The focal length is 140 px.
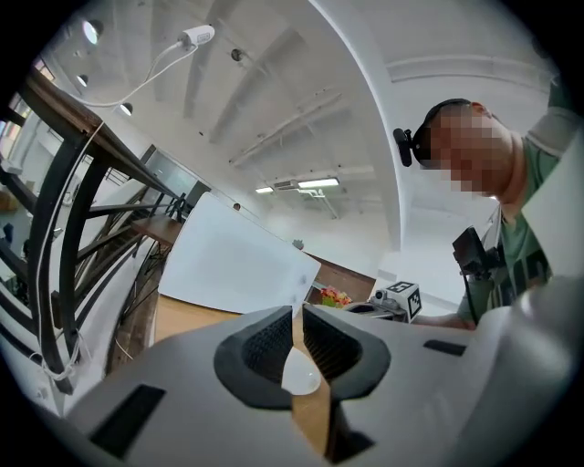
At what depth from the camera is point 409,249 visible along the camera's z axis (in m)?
2.469

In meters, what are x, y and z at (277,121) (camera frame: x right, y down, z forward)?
(-0.365, -2.598, 2.596)

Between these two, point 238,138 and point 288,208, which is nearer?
point 238,138

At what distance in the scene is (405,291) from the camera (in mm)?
229

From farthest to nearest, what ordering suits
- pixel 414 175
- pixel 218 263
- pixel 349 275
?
pixel 349 275, pixel 414 175, pixel 218 263

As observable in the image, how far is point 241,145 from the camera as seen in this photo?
397.8 centimetres

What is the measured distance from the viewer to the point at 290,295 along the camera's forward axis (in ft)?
1.472

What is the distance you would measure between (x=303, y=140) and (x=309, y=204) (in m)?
2.496

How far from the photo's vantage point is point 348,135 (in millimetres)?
2159

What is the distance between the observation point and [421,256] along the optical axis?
7.414 feet

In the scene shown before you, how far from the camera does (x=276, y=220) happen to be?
19.882 feet

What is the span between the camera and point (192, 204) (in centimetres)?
582.5

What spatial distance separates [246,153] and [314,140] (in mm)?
2486

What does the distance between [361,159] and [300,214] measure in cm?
312.6

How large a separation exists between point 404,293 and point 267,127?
12.999 ft

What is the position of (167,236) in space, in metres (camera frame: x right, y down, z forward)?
(-0.834, 0.006, 0.721)

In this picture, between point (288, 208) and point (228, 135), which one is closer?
point (228, 135)
